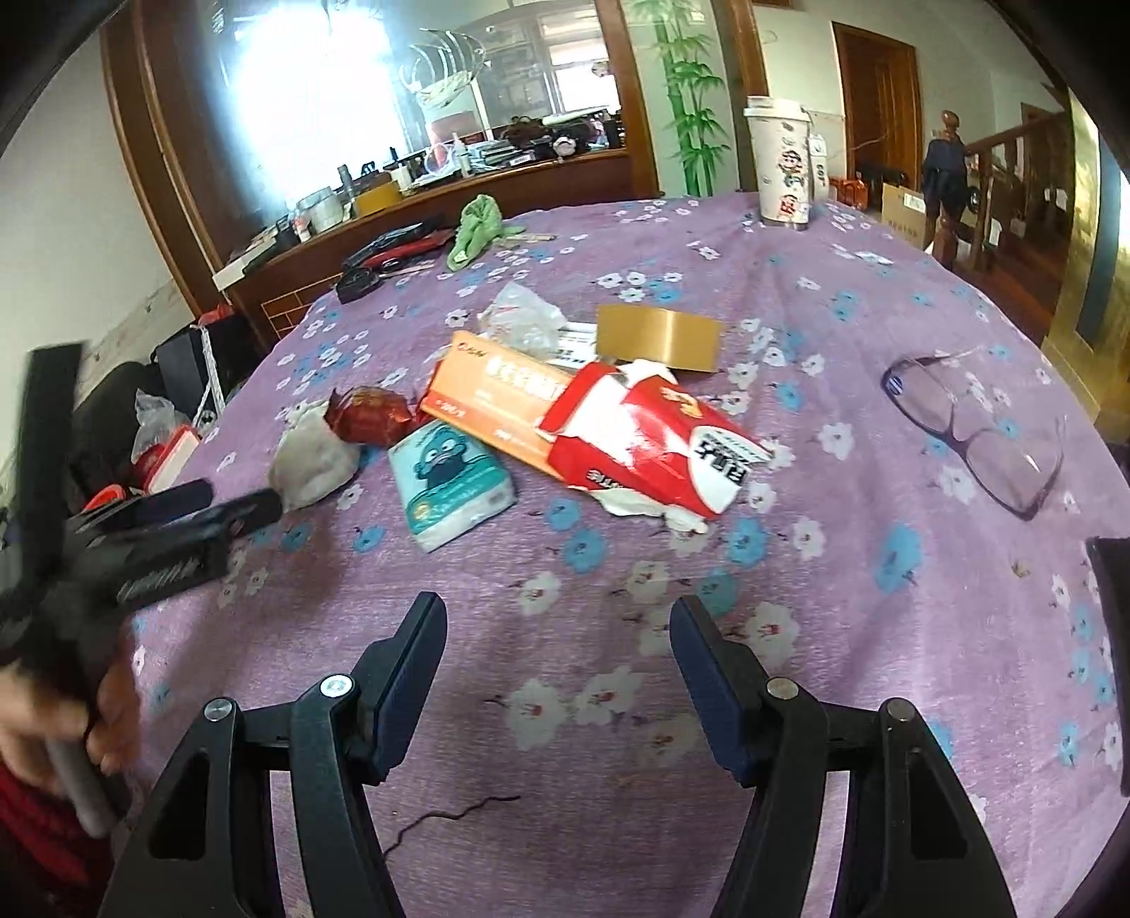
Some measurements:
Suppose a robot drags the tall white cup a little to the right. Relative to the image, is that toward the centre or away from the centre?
away from the centre
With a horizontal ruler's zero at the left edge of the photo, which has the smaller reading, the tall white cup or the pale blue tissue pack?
the pale blue tissue pack
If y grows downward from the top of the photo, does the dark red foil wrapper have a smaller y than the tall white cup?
no
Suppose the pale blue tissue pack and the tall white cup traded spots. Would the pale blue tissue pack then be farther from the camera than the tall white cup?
yes
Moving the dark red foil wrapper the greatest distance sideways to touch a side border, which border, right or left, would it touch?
right
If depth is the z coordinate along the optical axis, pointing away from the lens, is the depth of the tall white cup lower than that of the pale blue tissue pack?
no
